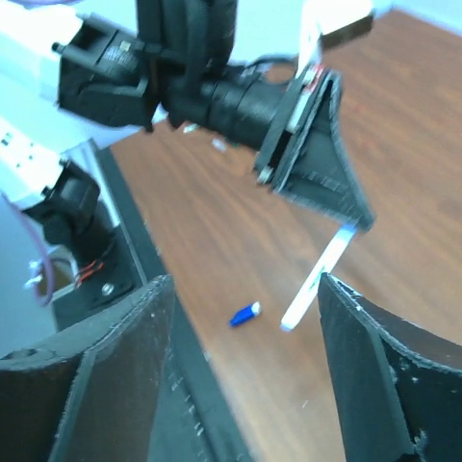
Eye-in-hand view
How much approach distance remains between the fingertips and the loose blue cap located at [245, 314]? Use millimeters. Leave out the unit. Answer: 137
